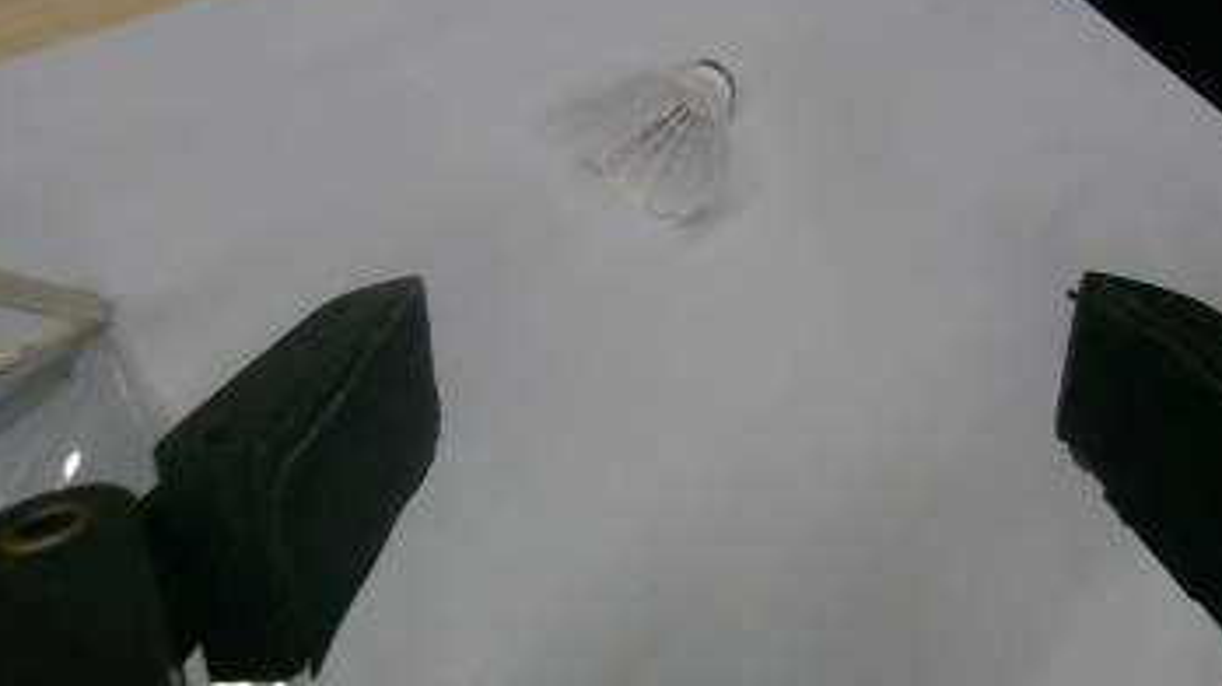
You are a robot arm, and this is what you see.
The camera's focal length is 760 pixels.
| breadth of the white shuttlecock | 5.9 cm |
